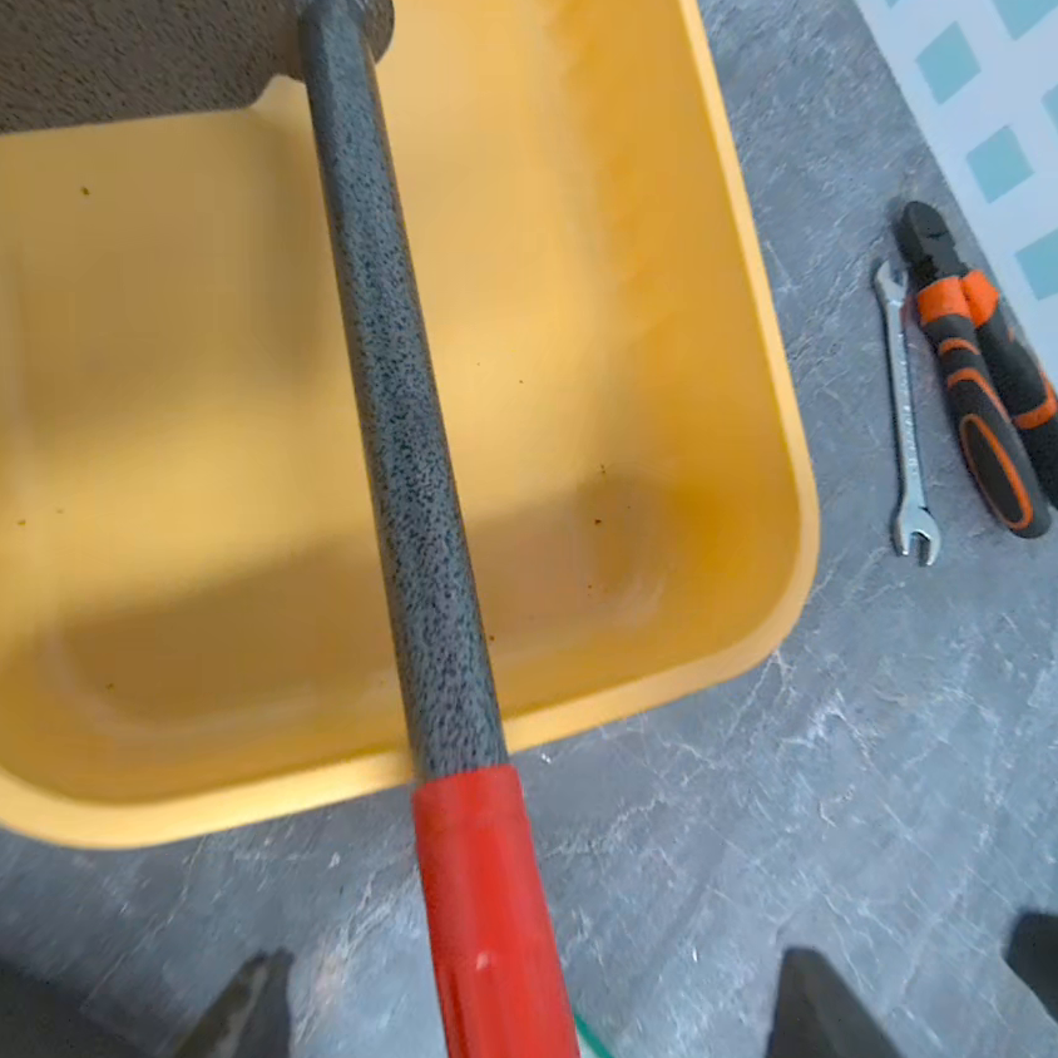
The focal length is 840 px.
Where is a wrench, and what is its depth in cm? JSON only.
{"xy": [913, 523], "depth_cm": 37.8}
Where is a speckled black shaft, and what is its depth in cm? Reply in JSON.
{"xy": [429, 576], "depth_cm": 20.2}
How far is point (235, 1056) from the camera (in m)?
0.081
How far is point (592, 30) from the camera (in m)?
0.334
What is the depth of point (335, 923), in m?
0.259
